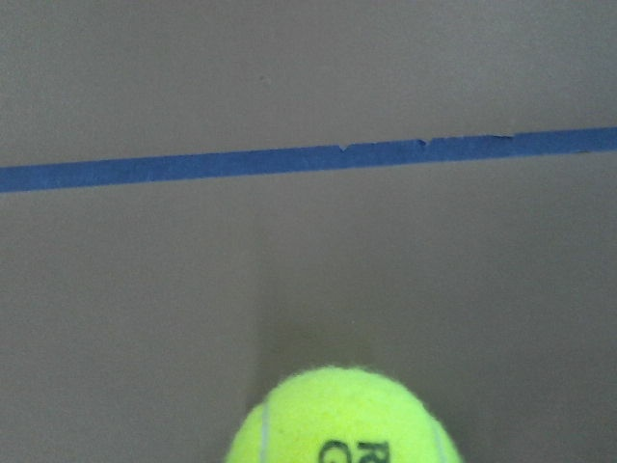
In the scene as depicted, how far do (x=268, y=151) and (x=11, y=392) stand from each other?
5.14 inches

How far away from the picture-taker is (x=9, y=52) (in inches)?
6.93

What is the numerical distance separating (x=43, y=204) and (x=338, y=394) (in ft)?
0.430

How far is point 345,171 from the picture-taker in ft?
0.579

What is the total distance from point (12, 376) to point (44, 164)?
0.263 ft

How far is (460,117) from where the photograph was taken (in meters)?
0.180

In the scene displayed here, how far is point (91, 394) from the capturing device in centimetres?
16.4

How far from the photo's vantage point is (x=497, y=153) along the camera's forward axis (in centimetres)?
18.0

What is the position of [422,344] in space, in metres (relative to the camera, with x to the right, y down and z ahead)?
(0.043, 0.042, 0.170)

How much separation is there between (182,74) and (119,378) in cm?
11.9

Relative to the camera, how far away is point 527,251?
0.176m

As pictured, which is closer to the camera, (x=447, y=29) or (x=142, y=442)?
(x=142, y=442)

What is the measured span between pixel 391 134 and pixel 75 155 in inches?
4.87

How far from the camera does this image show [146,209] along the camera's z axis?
6.76 inches

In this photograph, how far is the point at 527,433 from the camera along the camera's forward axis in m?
0.168

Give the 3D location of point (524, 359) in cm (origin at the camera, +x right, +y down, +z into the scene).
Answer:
(8.3, 4.8, 17.1)

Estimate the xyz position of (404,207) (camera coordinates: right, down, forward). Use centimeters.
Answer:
(3.8, -1.0, 17.6)

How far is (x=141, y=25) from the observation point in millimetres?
179

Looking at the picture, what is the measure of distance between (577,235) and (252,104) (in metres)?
0.139
